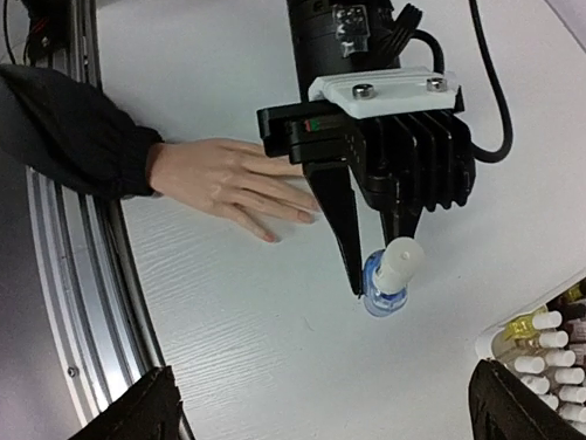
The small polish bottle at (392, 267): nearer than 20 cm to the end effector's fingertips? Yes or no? yes
